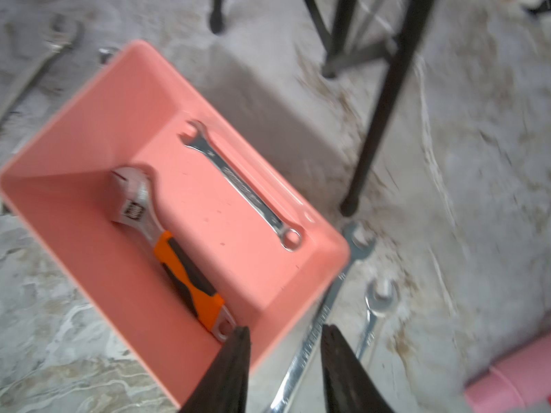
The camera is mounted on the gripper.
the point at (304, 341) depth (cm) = 24
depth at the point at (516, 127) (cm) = 24
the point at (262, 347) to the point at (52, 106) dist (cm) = 34
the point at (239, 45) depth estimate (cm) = 28
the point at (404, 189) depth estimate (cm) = 25
